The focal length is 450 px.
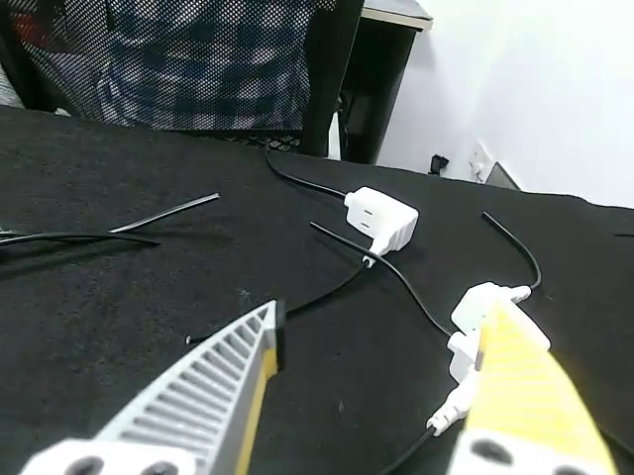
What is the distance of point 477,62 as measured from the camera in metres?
1.545

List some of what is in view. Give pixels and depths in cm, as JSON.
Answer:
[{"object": "wall", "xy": [535, 89], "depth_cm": 123.9}, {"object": "socket", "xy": [381, 219], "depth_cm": 31.9}]

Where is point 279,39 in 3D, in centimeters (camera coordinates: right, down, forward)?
(-3.0, -21.5, 50.2)

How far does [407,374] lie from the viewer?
0.240 m

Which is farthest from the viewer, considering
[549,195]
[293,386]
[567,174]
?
[567,174]

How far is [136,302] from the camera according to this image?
245mm

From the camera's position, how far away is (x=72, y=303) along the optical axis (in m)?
0.237

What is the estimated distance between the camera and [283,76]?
0.537 metres

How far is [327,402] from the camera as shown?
0.713 feet

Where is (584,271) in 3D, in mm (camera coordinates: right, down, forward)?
(218, 31, 354)

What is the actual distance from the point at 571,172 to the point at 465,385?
1.021 m

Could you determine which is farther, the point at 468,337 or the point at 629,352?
the point at 629,352

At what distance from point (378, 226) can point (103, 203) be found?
0.191m

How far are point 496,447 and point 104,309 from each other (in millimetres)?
214

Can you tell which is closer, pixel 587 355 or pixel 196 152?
pixel 587 355

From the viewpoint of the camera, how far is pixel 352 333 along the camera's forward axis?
25.5cm

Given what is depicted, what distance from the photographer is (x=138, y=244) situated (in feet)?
0.926

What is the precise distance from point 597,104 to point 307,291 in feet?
3.370
